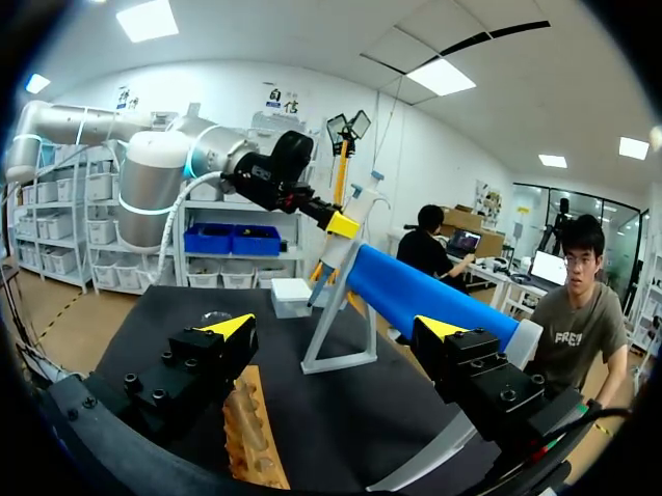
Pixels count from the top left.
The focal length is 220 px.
the blue stand @ <424, 294> depth estimate: 0.7 ft
point <372, 136> depth estimate: 8.0 ft
point <234, 199> depth estimate: 5.5 ft
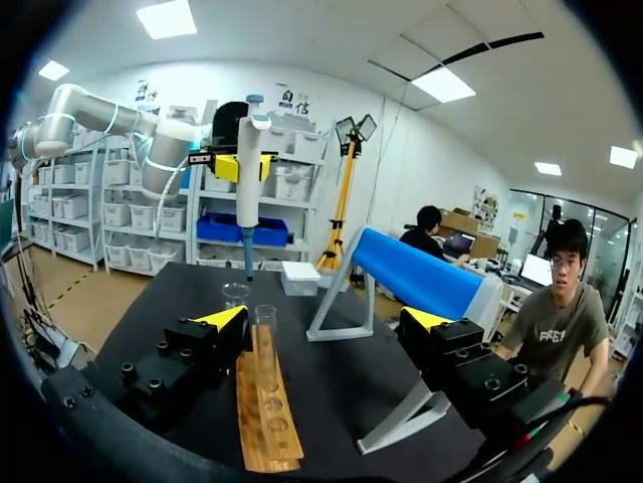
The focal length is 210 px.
the tube @ <266, 343> depth estimate: 0.6 ft
point <272, 264> depth estimate: 7.0 ft
point <481, 237> depth estimate: 8.3 ft
